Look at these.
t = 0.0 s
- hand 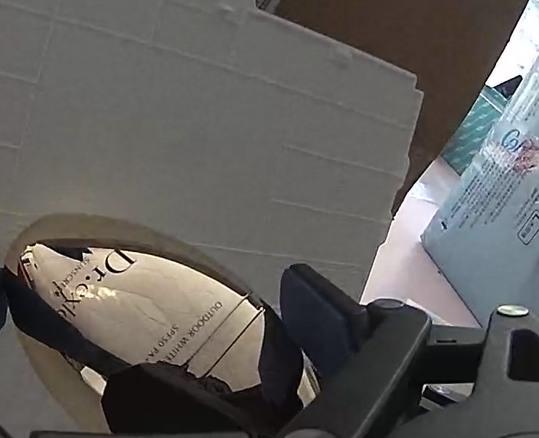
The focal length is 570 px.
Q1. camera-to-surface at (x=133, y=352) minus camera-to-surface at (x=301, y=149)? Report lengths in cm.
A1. -7.1 centimeters

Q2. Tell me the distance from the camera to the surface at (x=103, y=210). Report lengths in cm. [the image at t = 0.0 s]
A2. 17.0 centimeters

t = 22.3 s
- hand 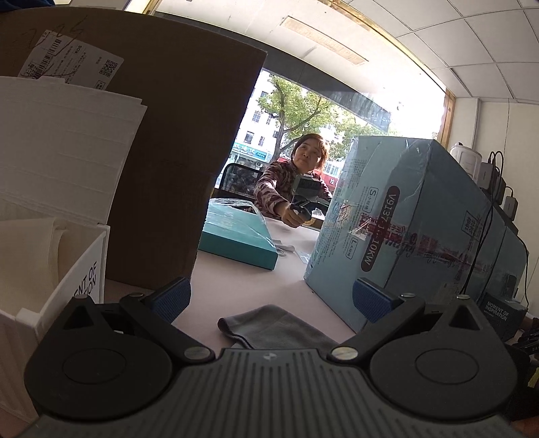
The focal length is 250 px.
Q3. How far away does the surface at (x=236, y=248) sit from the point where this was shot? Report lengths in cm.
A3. 43.6 centimeters

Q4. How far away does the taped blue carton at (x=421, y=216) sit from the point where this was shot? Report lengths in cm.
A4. 28.3 centimeters

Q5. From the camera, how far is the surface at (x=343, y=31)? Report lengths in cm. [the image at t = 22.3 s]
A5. 214.2 centimeters

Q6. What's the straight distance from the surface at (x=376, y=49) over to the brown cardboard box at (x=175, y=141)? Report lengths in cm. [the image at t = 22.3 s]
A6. 307.9 centimeters

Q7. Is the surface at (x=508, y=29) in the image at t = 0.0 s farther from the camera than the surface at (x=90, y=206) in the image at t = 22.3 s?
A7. yes

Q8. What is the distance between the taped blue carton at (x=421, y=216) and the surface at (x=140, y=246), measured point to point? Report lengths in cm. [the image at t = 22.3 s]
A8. 33.3 centimeters

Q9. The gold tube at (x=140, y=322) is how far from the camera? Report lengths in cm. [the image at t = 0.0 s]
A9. 13.3 centimeters

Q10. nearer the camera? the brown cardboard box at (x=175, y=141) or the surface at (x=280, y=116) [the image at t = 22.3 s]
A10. the brown cardboard box at (x=175, y=141)

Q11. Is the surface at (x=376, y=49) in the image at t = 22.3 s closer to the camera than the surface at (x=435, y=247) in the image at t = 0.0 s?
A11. no

